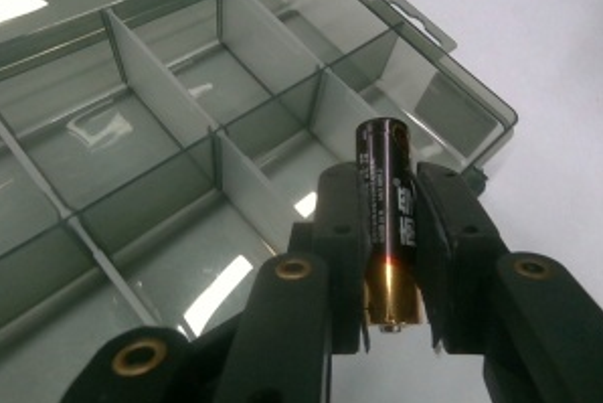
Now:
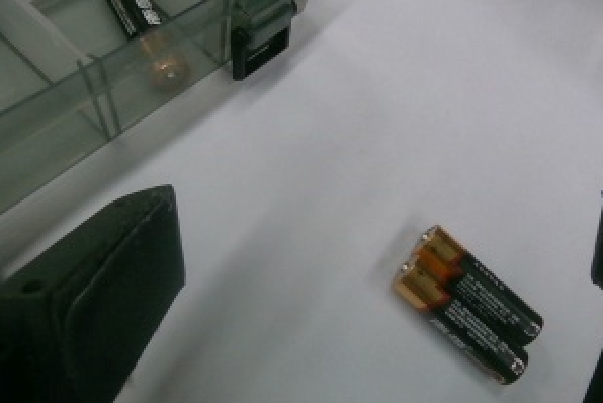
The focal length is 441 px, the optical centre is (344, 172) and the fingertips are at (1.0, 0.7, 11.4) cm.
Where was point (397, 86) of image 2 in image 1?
[556, 245]
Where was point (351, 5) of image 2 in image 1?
[506, 160]
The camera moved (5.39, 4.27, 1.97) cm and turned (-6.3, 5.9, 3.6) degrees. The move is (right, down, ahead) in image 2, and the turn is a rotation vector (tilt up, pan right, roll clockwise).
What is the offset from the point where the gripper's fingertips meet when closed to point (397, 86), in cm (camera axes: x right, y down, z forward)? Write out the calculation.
Match in image 1: (556, 245)
Lens distortion: small
Without the rotation = (556, 245) rotated by (6.3, -5.9, -3.6) degrees = (503, 183)
Parallax in x = 503 - 397 = 106 px
Pixels from centre = 503 - 344 = 159 px
Depth = (focal length * move right - pixels from centre * move ahead) / parallax = (441 * 5.39 - 159 * 1.97) / 106 = (2376.99 - 313.23) / 106 = 2063.76 / 106 = 19.5 cm
Right of the camera = (x - centre x) * depth / focal length = (397 - 344) * 19.5 / 441 = 2.3 cm
Down from the camera = (y - centre y) * depth / focal length = (86 - 172) * 19.5 / 441 = -3.8 cm
Offset = (right, down, depth) - fingertips = (2.3, -3.8, 19.5) - (1.0, 0.7, 11.4) = (1.3, -4.5, 8.1) cm
Between the fingers? no
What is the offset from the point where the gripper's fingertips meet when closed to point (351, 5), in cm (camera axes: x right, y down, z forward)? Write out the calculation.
Match in image 1: (506, 160)
Lens distortion: small
Without the rotation = (506, 160) rotated by (6.3, -5.9, -3.6) degrees = (455, 104)
Parallax in x = 455 - 351 = 104 px
Pixels from centre = 455 - 344 = 111 px
Depth = (focal length * move right - pixels from centre * move ahead) / parallax = (441 * 5.39 - 111 * 1.97) / 104 = (2376.99 - 218.67) / 104 = 2158.32 / 104 = 20.8 cm
Right of the camera = (x - centre x) * depth / focal length = (351 - 344) * 20.8 / 441 = 0.3 cm
Down from the camera = (y - centre y) * depth / focal length = (5 - 172) * 20.8 / 441 = -7.9 cm
Offset = (right, down, depth) - fingertips = (0.3, -7.9, 20.8) - (1.0, 0.7, 11.4) = (-0.7, -8.6, 9.4) cm
Between the fingers? no
